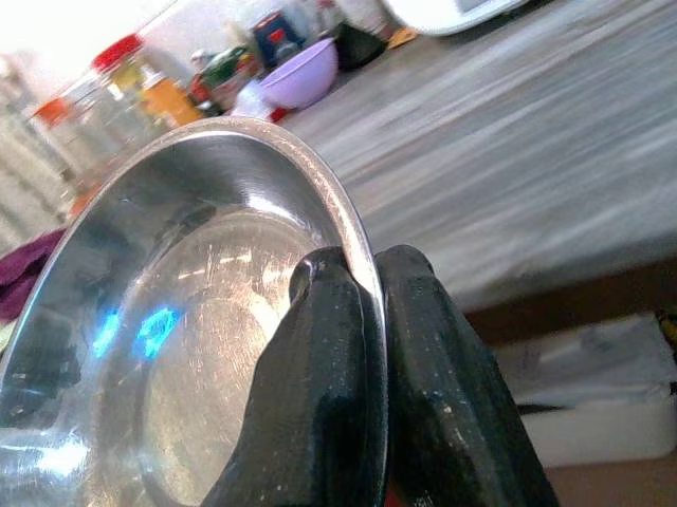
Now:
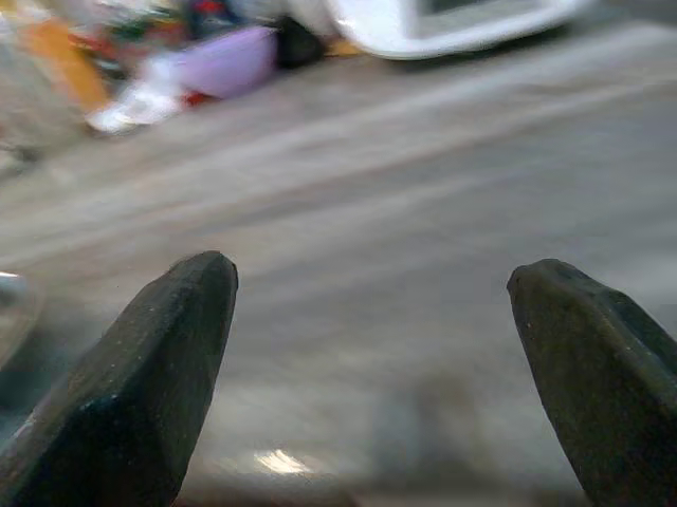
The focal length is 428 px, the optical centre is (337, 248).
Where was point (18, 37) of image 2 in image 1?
[136, 102]
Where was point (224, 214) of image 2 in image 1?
[343, 181]
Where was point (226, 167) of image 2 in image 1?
[330, 152]
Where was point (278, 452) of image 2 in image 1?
hidden
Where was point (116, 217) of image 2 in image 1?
hidden
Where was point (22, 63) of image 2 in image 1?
[142, 121]
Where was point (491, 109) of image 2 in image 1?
[540, 50]
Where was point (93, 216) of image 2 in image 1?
hidden
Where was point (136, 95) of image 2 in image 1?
hidden
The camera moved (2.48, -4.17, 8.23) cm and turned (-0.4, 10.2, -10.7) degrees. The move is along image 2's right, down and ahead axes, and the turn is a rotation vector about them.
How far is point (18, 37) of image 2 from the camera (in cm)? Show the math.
Same point in image 1: (136, 102)
Lens distortion: small
With the camera's turn undone = (136, 102) rotated by (0.4, -10.2, 10.7) degrees = (69, 37)
Parallax in x = 69 - 18 = 51 px
Pixels from centre = 69 - 337 = -268 px
Depth = (focal length · move right - pixels from centre · move ahead) / parallax = (428 · 2.48 - (-268) · 8.23) / 51 = (1061.44 - (-2205.64)) / 51 = 3267.08 / 51 = 64.1 cm
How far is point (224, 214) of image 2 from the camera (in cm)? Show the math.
Same point in image 1: (343, 181)
Lens distortion: small
With the camera's turn undone = (343, 181) rotated by (0.4, -10.2, 10.7) degrees = (279, 172)
Parallax in x = 279 - 224 = 55 px
Pixels from centre = 279 - 337 = -58 px
Depth = (focal length · move right - pixels from centre · move ahead) / parallax = (428 · 2.48 - (-58) · 8.23) / 55 = (1061.44 - (-477.34)) / 55 = 1538.78 / 55 = 28.0 cm
